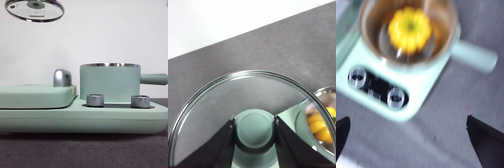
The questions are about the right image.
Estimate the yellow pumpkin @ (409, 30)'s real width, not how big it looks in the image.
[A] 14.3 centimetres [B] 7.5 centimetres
B
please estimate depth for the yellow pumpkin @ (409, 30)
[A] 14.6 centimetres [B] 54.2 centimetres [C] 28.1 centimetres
C
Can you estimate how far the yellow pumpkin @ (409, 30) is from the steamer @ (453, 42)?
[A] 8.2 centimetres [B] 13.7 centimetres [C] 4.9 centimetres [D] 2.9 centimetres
A
